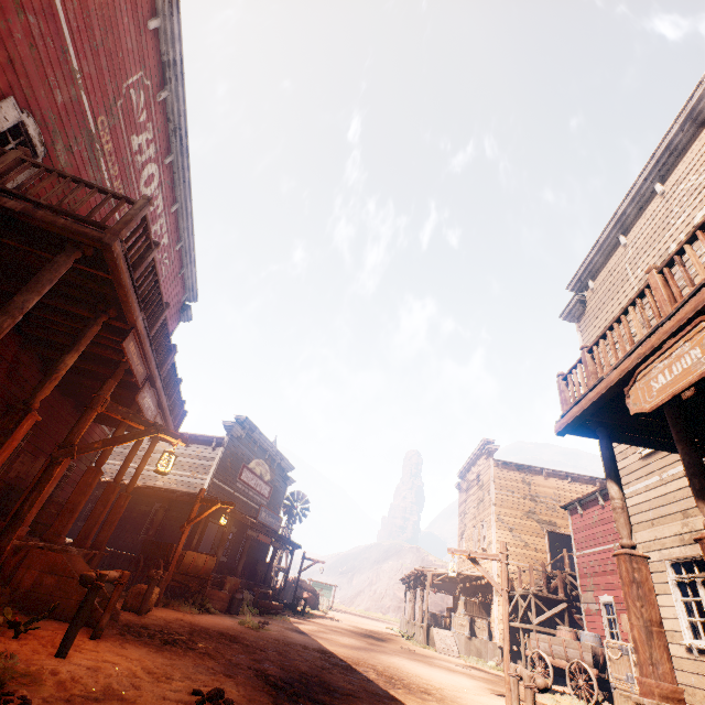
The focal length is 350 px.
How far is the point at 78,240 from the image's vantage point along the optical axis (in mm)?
5082

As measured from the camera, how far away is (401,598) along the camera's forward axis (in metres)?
58.2

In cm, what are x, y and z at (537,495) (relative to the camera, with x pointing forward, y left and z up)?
(2338, -1224, -946)

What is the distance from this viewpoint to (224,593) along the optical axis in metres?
13.0

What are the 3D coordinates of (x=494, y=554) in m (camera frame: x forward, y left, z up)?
(9.71, -3.90, -5.57)

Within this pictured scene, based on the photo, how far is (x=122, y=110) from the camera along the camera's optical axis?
9.12 meters

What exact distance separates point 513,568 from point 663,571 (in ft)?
51.2

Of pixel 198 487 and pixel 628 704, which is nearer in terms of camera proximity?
pixel 628 704

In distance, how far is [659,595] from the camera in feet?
25.9

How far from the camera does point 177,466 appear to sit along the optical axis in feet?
63.8

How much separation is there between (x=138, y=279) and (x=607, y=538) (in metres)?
18.6

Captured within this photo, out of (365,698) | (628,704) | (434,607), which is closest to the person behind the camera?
(365,698)

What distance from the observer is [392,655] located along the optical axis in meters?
12.4

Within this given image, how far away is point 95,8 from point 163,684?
11941 mm

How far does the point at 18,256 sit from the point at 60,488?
35.0 feet

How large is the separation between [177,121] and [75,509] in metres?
11.6

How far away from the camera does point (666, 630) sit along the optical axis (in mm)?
7566

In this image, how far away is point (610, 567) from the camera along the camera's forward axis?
13.9m

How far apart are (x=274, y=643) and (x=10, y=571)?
6.10 metres

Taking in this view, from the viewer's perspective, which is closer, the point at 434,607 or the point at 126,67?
the point at 126,67

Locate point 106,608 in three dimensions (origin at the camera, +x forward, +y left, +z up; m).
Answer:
(5.68, 3.97, -4.13)

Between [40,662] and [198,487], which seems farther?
[198,487]

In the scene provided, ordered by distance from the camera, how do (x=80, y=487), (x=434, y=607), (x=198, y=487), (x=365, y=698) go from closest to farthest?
1. (x=365, y=698)
2. (x=80, y=487)
3. (x=198, y=487)
4. (x=434, y=607)
